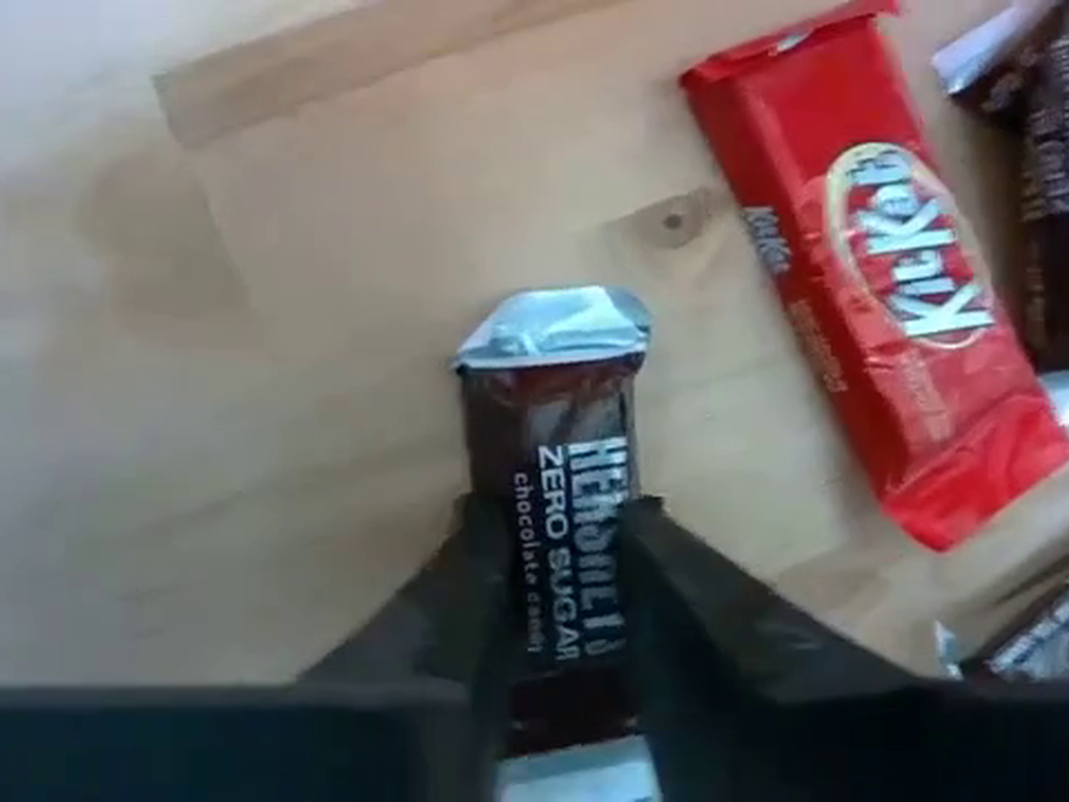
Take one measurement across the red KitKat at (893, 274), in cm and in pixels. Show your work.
Real span ≈ 2.3 cm
Edge pixels: (791, 320), (965, 242)
Span in pixels = √((965 − 791)² + (320 − 242)²) = 191 px
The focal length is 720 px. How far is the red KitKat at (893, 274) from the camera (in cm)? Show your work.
Depth = focal length × real span ÷ span in pixels = 720 × 2.3 ÷ 191 = 8.7 cm
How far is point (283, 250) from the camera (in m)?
0.084
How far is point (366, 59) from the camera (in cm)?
8.3
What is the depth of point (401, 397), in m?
0.084
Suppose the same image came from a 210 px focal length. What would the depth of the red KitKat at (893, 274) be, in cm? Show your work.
Depth = focal length × real span ÷ span in pixels = 210 × 2.3 ÷ 191 = 2.5 cm
